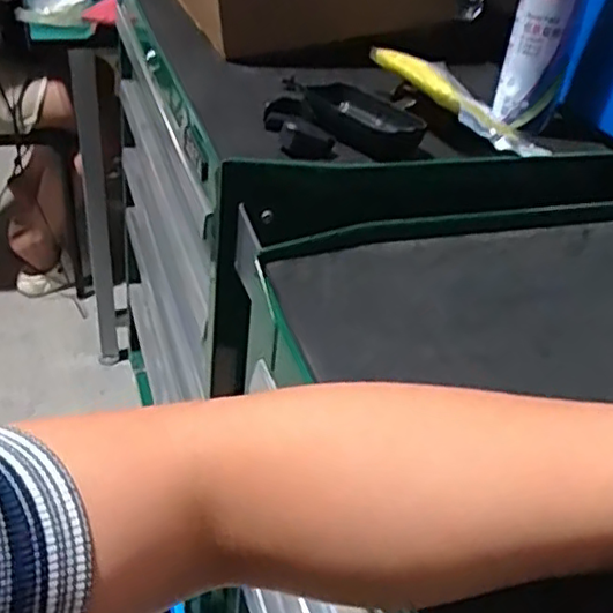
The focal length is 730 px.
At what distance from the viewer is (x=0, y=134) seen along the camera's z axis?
1.622 m

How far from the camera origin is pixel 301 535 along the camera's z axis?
24.5cm

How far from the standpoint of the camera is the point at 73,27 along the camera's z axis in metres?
1.188

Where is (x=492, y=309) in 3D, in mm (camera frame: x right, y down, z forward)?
(110, 2, 442)

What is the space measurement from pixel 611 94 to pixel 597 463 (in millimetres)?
496

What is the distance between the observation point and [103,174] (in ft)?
5.441

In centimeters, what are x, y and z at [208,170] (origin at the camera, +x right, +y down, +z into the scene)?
(-8.0, -11.0, 59.1)

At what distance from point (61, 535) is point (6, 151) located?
65.12 inches

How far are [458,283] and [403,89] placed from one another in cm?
28.2

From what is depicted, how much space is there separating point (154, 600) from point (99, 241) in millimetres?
1646

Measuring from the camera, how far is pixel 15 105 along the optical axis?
154.3cm

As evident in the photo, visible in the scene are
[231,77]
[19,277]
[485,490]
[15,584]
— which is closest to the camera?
[15,584]

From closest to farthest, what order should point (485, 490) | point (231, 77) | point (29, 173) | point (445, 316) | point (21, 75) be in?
1. point (485, 490)
2. point (445, 316)
3. point (231, 77)
4. point (21, 75)
5. point (29, 173)

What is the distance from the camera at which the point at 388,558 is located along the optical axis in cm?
24.2

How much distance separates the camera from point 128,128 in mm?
1154

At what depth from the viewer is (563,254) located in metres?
0.495

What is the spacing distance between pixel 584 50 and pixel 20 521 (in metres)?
0.624

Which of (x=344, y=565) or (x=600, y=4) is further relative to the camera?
(x=600, y=4)

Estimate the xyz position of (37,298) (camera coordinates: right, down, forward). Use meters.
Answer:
(-0.712, -0.021, 1.891)

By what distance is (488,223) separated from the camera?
0.506 m

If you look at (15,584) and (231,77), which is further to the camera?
(231,77)

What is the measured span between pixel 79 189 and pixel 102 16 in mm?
610
